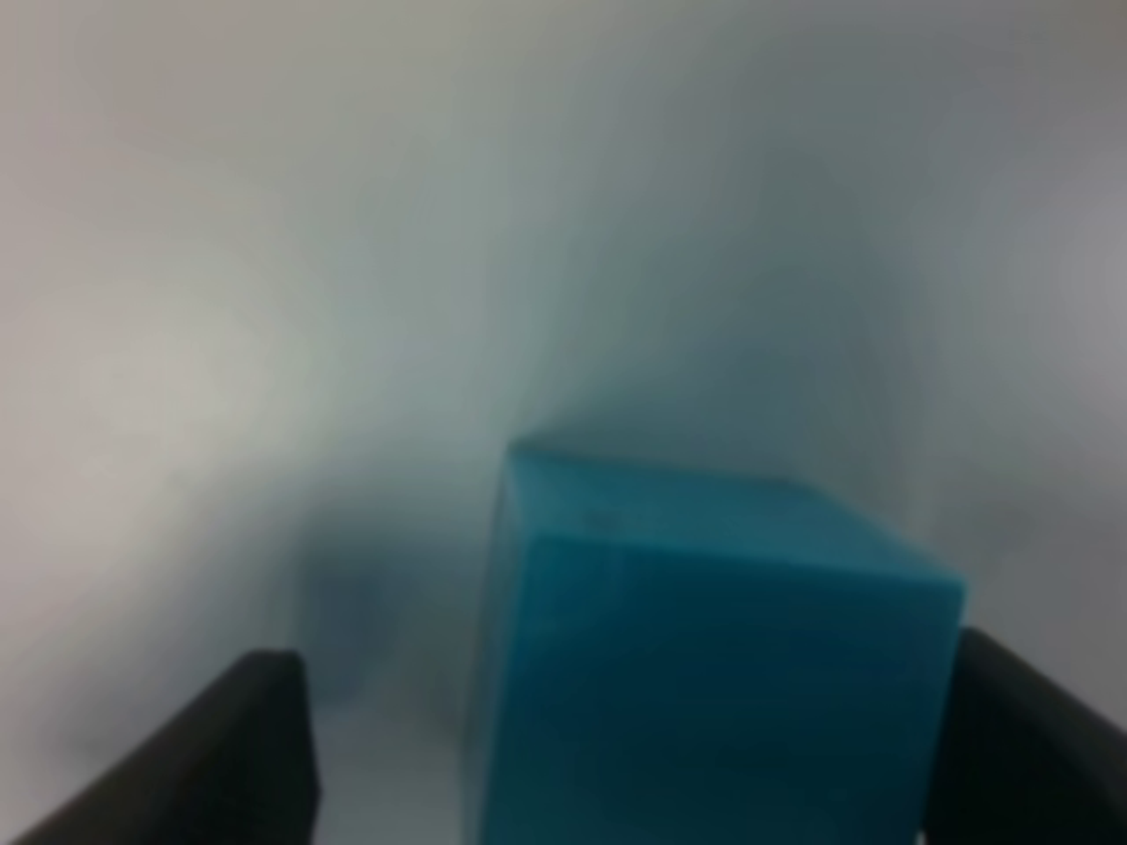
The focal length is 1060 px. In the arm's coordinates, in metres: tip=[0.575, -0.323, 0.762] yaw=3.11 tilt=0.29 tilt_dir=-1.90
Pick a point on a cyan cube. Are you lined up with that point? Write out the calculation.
Cyan cube: at (703, 650)
Going straight down, the gripper lands at: (600, 701)
Gap right in the image ≈ 0.006 m
Gap up in the image ≈ 0.014 m
Image right, in the arm's axes = (cos(yaw), sin(yaw)) = (cos(3.11), sin(3.11)) = (-1.000, 0.032)
Image up, in the arm's axes = (-sin(yaw), cos(yaw)) = (-0.032, -1.000)
Move = gap right × image right + gap up × image up = 0.006 × (-1.000, 0.032) + 0.014 × (-0.032, -1.000) = (-0.006, -0.014) m
Target = tip + move = (0.575, -0.323) + (-0.006, -0.014) = (0.569, -0.337) m
Length of the move = √((-0.006)² + (-0.014)²) = 0.015 m
Lined up (within 0.02 m)? 0.015 < 0.02, so yes
